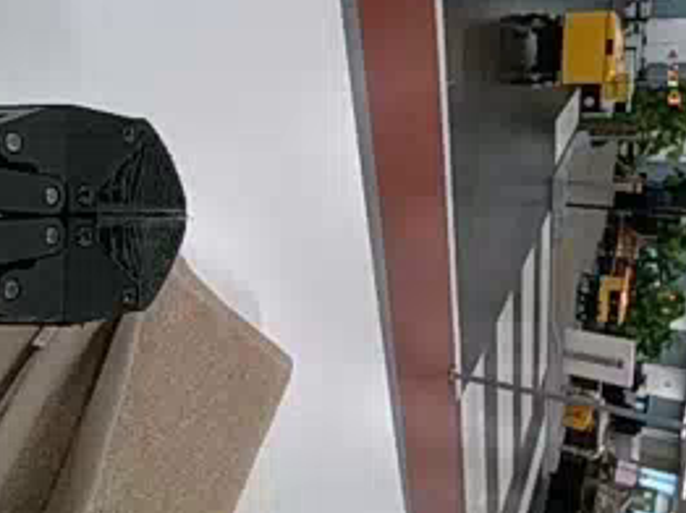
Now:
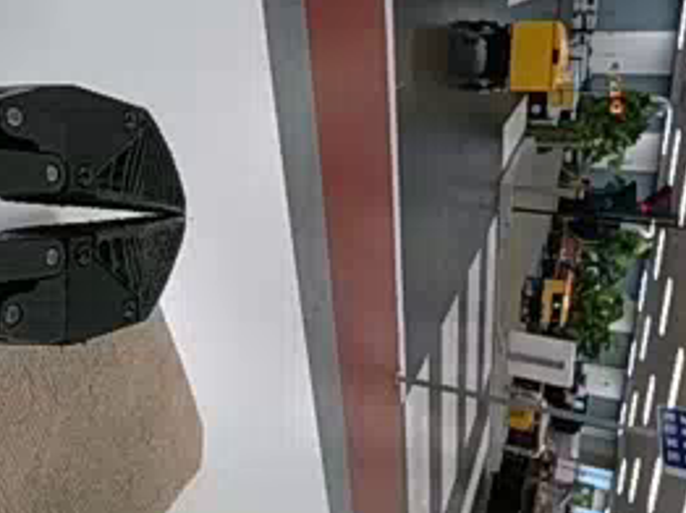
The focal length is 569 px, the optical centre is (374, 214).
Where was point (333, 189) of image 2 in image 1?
[387, 188]
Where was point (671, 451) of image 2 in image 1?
out of view
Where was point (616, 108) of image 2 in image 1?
[674, 98]
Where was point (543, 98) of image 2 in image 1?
[596, 90]
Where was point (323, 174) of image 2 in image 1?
[377, 172]
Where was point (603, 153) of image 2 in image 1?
[661, 145]
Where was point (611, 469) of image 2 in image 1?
[675, 473]
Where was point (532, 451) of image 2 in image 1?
[591, 452]
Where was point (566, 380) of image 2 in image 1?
[626, 380]
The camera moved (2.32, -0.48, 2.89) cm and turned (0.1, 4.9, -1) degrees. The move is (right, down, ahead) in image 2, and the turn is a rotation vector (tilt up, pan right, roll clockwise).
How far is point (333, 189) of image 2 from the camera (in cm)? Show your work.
In image 1: (387, 188)
Lens distortion: small
Corrected for the turn = (387, 188) rotated by (-0.1, -4.9, 1) degrees = (339, 189)
Shift in x = 339 - 333 = 6 px, too small to triangulate
Estimated depth ≈ 264.0 cm
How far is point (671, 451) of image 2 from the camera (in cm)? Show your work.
In image 1: out of view, so can't triangulate
Estimated depth ≈ 292.9 cm
